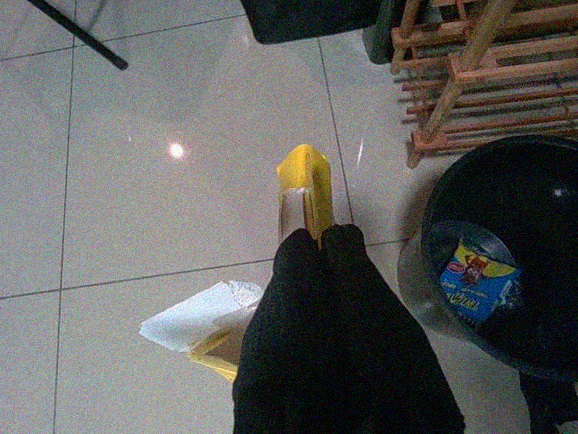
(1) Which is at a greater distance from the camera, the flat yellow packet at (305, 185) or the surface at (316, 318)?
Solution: Of the pair the flat yellow packet at (305, 185) and the surface at (316, 318), the one farther out is the flat yellow packet at (305, 185).
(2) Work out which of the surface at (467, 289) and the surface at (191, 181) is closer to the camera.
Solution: Of the surface at (467, 289) and the surface at (191, 181), the camera is closer to the surface at (467, 289).
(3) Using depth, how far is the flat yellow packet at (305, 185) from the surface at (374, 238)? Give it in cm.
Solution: As the crow flies, the flat yellow packet at (305, 185) to the surface at (374, 238) is 58.8 cm.
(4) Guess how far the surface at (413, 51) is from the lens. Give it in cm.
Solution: The camera sees the surface at (413, 51) at a depth of 67.4 cm.
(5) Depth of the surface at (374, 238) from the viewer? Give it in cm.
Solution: The camera is separated from the surface at (374, 238) by 69.0 cm.
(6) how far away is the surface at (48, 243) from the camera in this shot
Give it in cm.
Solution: The image puts the surface at (48, 243) at a depth of 78.2 cm.
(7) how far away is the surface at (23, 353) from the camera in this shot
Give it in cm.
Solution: The distance between the lens and the surface at (23, 353) is 74.3 cm.
